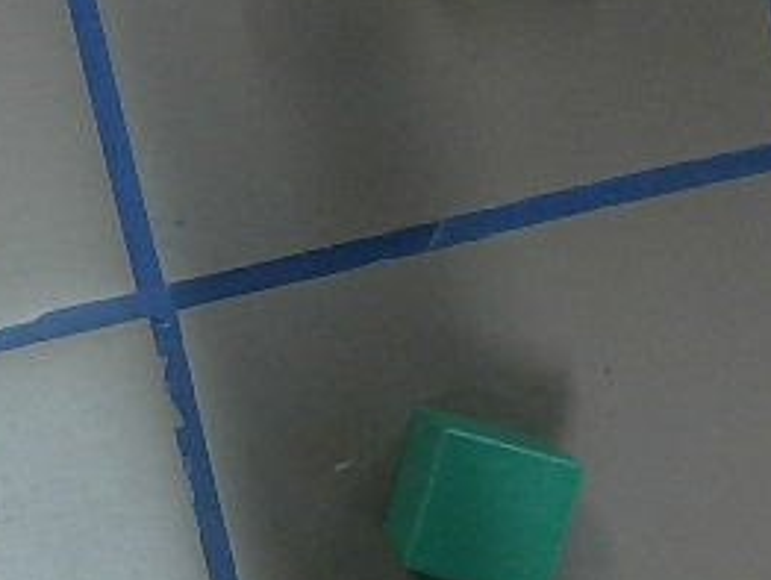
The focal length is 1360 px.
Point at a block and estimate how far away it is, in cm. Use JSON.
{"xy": [484, 499], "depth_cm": 45.1}
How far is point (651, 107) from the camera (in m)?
0.489
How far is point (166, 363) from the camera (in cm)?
49.2
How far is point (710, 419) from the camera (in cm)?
50.0
